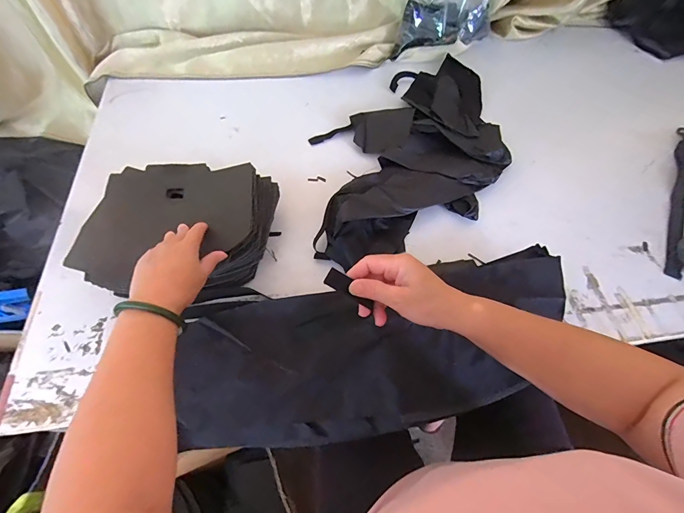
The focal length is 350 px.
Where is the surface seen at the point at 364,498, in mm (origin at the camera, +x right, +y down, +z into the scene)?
(32, 338, 491)

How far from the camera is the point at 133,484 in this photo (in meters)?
0.246

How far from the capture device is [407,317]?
1.227 feet

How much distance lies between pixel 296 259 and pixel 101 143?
473 millimetres

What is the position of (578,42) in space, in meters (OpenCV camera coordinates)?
(0.625, -0.566, 0.904)

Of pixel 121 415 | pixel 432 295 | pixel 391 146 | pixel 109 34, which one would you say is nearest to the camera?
pixel 121 415

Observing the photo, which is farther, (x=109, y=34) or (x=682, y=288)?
(x=109, y=34)

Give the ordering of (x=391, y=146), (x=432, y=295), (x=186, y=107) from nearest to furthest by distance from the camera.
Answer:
(x=432, y=295), (x=391, y=146), (x=186, y=107)

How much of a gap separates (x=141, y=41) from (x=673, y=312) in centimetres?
119.7

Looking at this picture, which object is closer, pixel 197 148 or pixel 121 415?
pixel 121 415

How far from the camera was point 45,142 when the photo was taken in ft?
3.004

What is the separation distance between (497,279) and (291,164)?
0.435m

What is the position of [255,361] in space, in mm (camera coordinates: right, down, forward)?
(-118, 145, 483)

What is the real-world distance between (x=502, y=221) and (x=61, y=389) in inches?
28.47

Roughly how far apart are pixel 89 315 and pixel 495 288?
60.1 centimetres

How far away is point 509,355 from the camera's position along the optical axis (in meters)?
0.362

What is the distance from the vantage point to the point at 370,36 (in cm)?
83.3

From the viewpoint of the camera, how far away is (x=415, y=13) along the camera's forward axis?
2.535ft

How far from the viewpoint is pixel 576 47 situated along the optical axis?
0.905 meters

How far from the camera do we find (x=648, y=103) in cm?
83.0

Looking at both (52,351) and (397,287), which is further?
(52,351)

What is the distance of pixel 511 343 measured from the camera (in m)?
0.354

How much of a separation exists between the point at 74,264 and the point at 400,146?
1.805 feet
